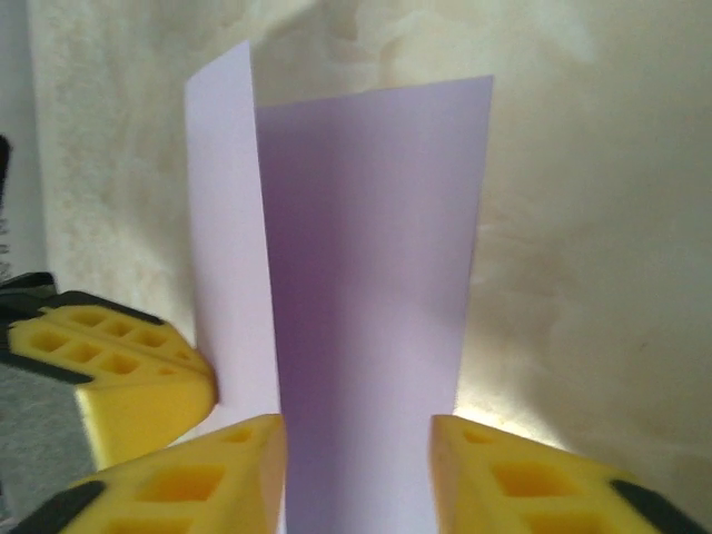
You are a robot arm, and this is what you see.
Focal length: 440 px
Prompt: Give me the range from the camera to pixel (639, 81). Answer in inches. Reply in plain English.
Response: Seen from the camera, pixel (639, 81) lies at a depth of 3in.

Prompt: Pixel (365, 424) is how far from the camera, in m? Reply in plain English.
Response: Pixel (365, 424) appears at a camera distance of 0.14m.

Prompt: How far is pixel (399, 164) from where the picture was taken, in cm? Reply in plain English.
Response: Pixel (399, 164) sits 12cm from the camera.

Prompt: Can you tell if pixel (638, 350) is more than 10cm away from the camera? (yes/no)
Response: No.

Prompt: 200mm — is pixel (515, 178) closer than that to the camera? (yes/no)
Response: Yes.

